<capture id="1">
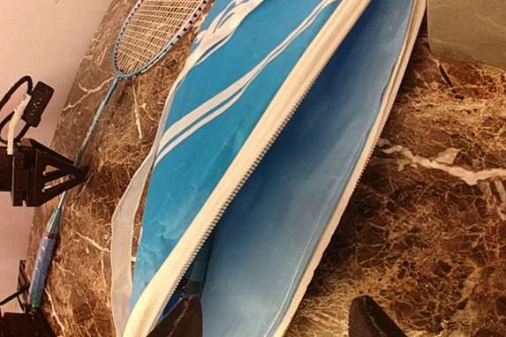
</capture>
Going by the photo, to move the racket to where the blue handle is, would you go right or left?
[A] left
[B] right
[A] left
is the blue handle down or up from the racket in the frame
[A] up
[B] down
[B] down
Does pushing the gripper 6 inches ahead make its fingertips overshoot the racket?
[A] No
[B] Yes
[A] No
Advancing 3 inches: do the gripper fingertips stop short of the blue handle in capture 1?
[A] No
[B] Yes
[B] Yes
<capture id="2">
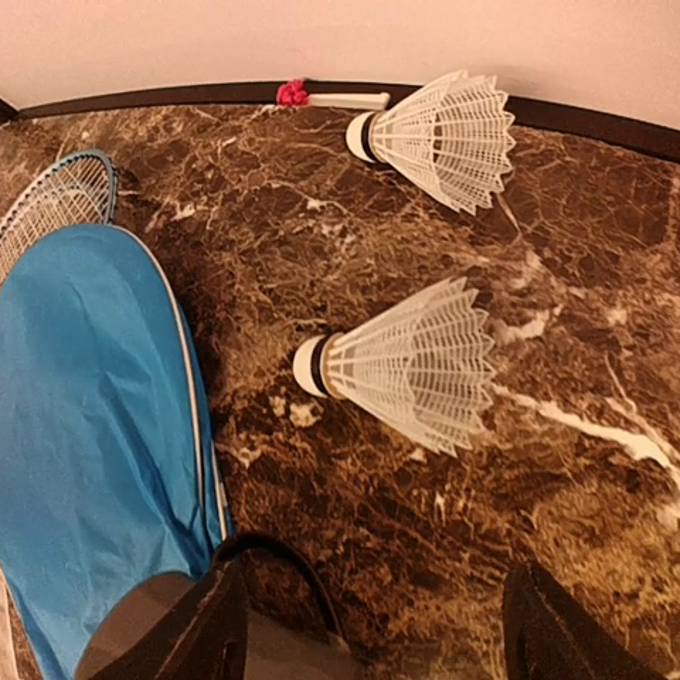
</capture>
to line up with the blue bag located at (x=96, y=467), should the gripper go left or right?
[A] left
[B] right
[A] left
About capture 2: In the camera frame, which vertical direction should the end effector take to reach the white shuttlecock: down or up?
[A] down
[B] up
[B] up
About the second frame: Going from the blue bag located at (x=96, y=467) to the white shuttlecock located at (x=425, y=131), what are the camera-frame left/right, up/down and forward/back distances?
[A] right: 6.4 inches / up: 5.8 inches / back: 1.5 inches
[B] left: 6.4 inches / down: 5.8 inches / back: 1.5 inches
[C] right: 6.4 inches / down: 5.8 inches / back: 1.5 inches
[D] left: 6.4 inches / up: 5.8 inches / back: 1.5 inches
[A] right: 6.4 inches / up: 5.8 inches / back: 1.5 inches
